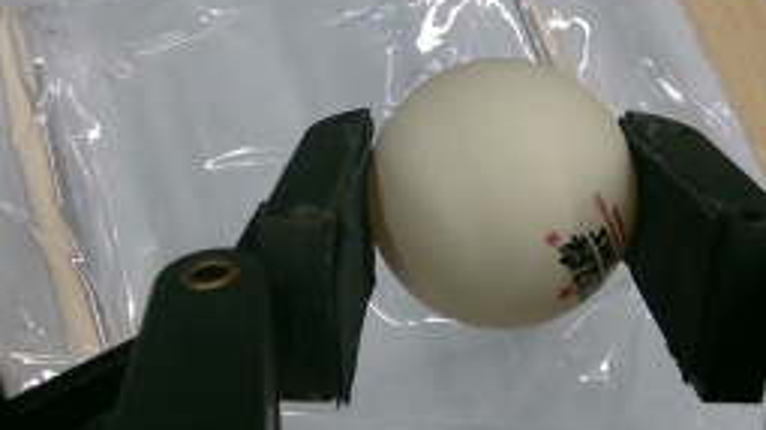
The cream-white ping-pong ball @ (503, 190) — how wide is it in reality in metres? Roughly is fine.
Answer: 0.04 m
So how far away from us is the cream-white ping-pong ball @ (503, 190) in this picture?
(a) 0.02 m
(b) 0.08 m
(c) 0.04 m
Answer: b
